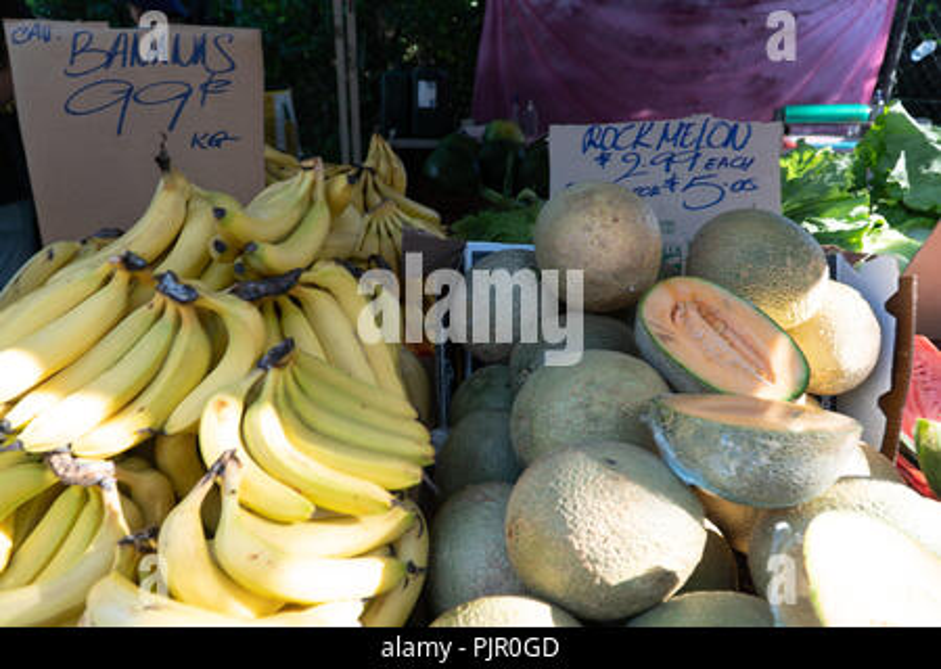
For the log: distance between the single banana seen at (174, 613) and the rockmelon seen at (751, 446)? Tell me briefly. Roughly 0.402 metres in a straight line.
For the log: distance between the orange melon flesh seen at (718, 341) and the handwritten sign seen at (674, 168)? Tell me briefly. Roughly 0.341 metres in a straight line.
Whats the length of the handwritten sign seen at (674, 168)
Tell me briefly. Approximately 0.266 metres.
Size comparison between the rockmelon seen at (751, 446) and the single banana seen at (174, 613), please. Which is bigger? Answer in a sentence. The single banana is physically larger.
